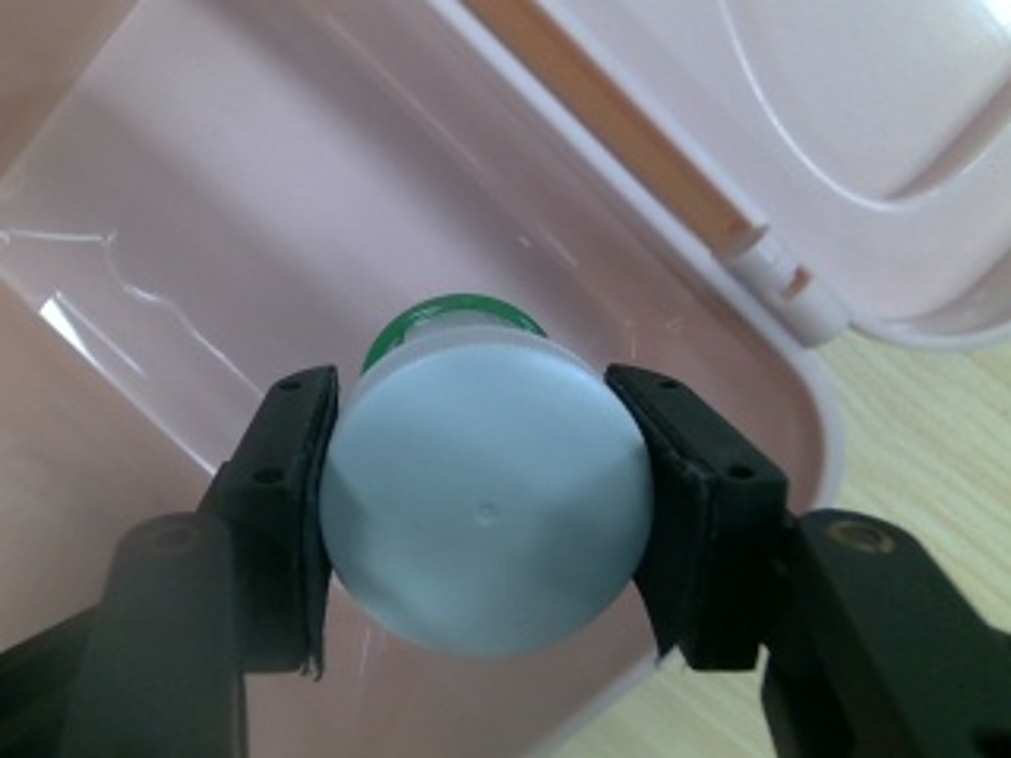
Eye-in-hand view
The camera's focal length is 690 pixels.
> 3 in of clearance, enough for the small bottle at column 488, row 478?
yep
